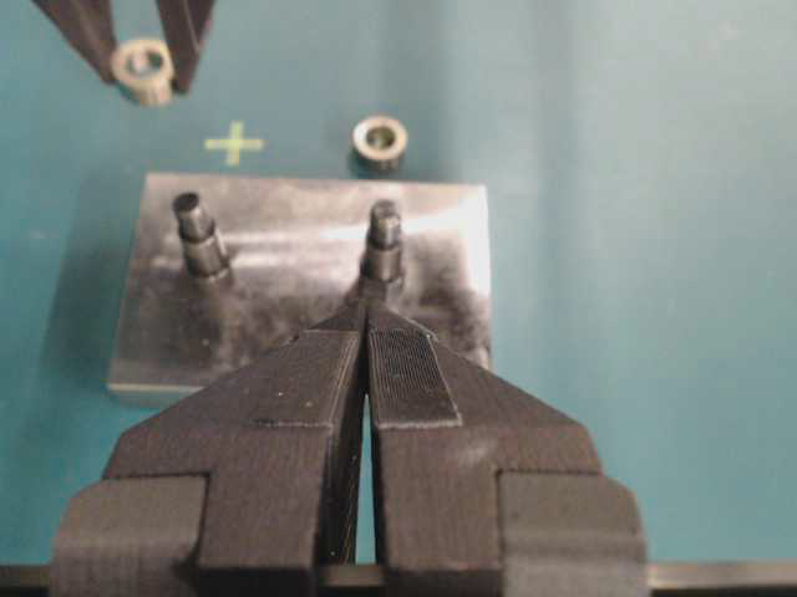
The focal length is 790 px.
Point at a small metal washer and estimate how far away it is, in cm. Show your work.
Location: (380, 136)
Opposite edges: (352, 133), (405, 151)
Size in pixels = √((405 - 352)² + (151 - 133)²) = 56 px
Real size ≈ 2.7 cm
Distance from the camera = focal length × real size / size in pixels = 790 × 2.7 / 56 = 38.1 cm
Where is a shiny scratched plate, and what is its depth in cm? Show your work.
Location: (292, 233)
Opposite edges: (126, 288), (488, 302)
Size in pixels = √((488 - 126)² + (302 - 288)²) = 362 px
Real size ≈ 14.8 cm
Distance from the camera = focal length × real size / size in pixels = 790 × 14.8 / 362 = 32.3 cm
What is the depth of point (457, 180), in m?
0.377
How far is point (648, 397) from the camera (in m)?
0.330
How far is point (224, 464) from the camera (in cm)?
8.1
